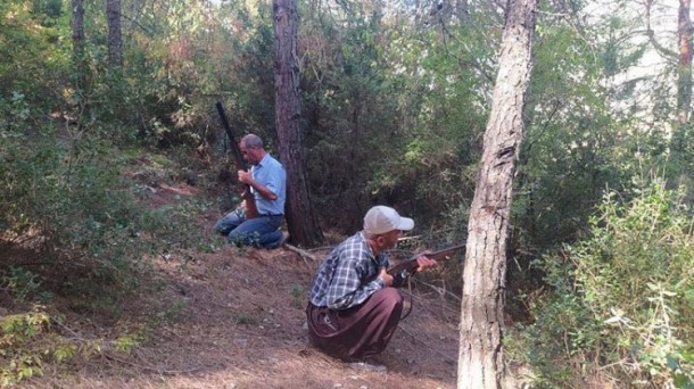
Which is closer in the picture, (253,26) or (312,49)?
(312,49)

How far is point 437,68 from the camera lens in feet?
30.4

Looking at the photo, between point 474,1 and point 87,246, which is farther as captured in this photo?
point 474,1

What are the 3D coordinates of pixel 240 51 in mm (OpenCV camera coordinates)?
(-1766, -2371, 10555)

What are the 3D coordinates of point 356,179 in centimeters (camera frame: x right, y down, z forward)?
(15, -24, 975)

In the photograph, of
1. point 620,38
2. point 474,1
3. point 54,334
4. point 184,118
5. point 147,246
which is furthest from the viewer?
point 620,38

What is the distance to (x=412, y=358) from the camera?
222 inches

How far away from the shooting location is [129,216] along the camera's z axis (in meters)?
4.86

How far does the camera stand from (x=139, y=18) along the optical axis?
51.3 feet

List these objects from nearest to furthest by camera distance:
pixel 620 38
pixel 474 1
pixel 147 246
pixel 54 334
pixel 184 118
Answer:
pixel 54 334, pixel 147 246, pixel 474 1, pixel 184 118, pixel 620 38

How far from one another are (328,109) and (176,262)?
426 centimetres

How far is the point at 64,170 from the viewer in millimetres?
4535

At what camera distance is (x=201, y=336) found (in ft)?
16.3

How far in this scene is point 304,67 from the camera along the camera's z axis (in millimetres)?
10047

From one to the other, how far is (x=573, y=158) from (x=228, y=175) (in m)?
5.61

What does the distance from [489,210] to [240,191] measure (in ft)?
22.6

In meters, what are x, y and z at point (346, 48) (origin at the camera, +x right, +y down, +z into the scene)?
(-0.01, -2.33, 10.12)

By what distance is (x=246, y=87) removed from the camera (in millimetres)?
10289

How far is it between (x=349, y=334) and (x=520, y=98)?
2170mm

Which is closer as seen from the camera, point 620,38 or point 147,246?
point 147,246

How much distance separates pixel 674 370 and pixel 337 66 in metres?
7.95

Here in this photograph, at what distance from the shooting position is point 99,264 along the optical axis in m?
4.45

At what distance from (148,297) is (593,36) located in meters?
6.82
